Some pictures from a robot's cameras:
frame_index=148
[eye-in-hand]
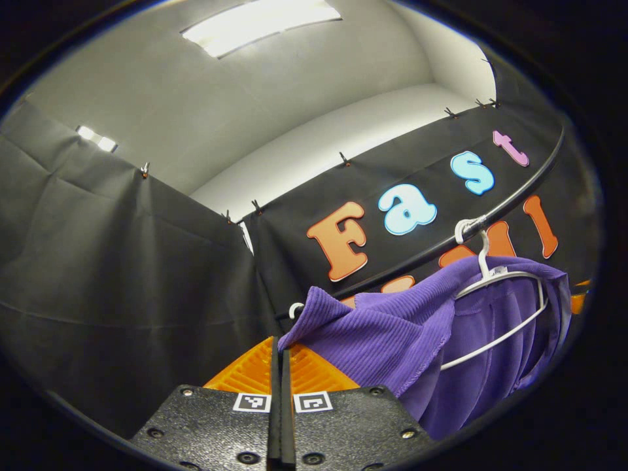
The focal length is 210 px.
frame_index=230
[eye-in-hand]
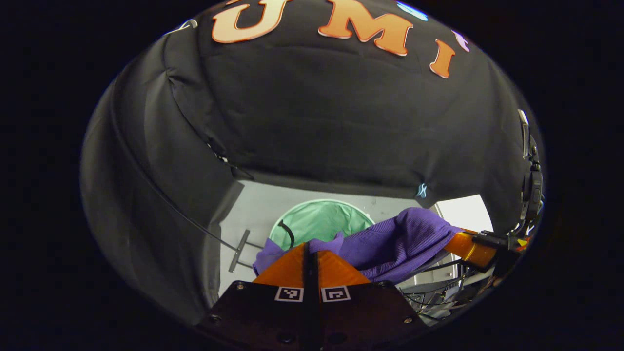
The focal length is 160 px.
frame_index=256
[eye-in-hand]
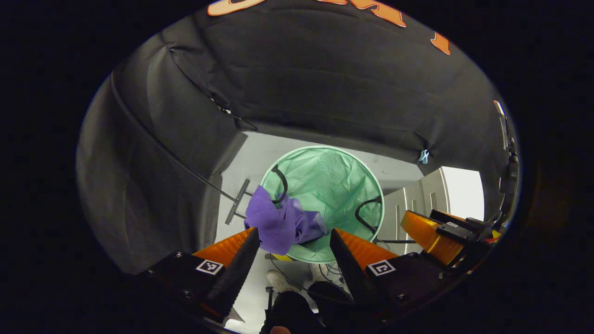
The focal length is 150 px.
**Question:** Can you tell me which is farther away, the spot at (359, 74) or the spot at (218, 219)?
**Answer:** the spot at (218, 219)

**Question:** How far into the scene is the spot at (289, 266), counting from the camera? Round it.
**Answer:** 60 cm

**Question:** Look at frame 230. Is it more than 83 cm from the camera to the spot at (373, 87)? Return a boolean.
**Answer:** false

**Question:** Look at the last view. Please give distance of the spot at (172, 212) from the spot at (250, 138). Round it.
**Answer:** 73 cm

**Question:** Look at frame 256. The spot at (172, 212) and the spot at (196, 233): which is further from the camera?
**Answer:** the spot at (196, 233)

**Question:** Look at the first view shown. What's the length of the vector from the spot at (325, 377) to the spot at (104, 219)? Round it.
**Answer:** 54 cm

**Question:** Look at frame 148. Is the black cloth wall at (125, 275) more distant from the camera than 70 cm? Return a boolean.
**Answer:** false

